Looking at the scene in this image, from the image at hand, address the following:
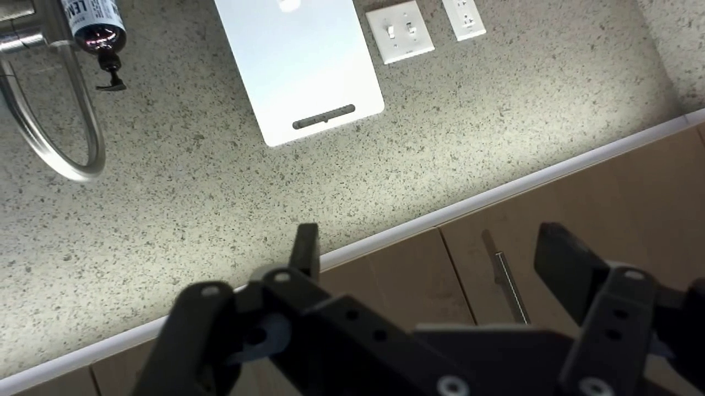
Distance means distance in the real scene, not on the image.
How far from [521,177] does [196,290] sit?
32.85 inches

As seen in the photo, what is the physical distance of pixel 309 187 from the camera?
0.764 m

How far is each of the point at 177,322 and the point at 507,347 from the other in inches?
3.00

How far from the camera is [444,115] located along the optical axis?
82.4 cm

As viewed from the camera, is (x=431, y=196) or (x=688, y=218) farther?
(x=431, y=196)

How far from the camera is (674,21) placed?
0.885 m

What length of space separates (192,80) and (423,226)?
507 mm

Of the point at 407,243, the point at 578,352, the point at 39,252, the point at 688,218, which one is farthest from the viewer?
the point at 39,252

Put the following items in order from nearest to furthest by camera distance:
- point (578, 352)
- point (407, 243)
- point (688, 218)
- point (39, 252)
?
point (578, 352)
point (407, 243)
point (688, 218)
point (39, 252)

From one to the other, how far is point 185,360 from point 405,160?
0.738m

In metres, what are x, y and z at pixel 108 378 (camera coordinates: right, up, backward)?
(-0.251, -0.184, -0.412)

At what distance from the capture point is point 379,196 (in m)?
0.786

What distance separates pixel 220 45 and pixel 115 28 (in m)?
0.195

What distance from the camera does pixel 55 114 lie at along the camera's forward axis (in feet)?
2.288

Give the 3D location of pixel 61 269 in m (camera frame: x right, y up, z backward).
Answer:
(-0.491, -0.118, -0.678)

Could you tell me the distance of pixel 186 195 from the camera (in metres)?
0.725

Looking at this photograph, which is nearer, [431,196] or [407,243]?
[407,243]

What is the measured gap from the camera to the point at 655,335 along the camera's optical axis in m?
0.106

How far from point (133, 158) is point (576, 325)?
0.736 metres

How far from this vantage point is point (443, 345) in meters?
0.089

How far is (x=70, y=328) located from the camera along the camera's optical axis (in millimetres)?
671

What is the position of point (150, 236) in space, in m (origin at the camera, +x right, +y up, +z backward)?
(-0.358, -0.066, -0.708)

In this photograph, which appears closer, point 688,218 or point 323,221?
point 688,218
